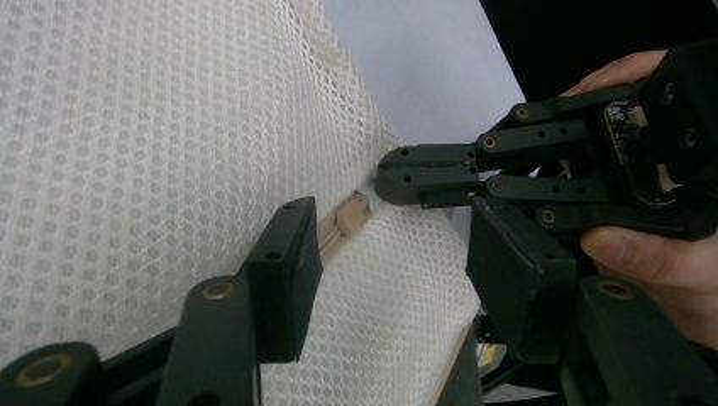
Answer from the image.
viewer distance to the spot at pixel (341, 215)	14 centimeters
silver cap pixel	Not visible
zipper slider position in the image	(353, 210)
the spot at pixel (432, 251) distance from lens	17 centimeters
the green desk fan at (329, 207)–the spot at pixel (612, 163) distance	Not found
